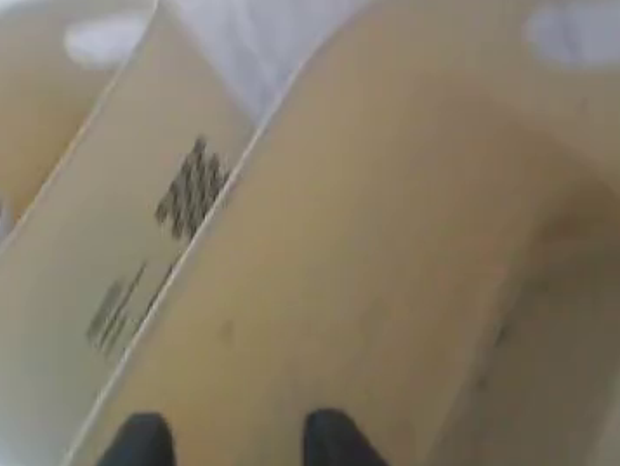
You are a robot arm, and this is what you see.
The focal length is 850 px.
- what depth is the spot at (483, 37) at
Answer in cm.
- 27.7 centimeters
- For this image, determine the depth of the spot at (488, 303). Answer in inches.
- 13.5 inches
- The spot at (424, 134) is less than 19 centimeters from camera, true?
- no
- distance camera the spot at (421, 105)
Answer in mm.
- 287 millimeters
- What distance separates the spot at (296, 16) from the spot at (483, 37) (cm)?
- 19.8 centimeters
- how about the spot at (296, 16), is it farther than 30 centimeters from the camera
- yes
